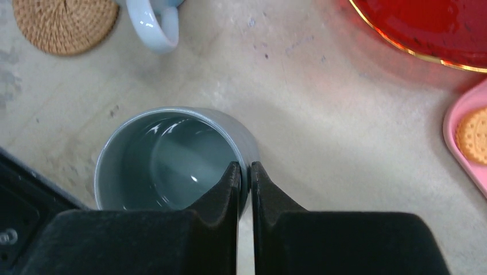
For alignment with the white mug at 158,34, the direction of travel is left.
The horizontal offset in the image from the tool tip to the pink tray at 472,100 is 18.7 cm right.
In this image, the depth of the pink tray is roughly 20.3 cm.
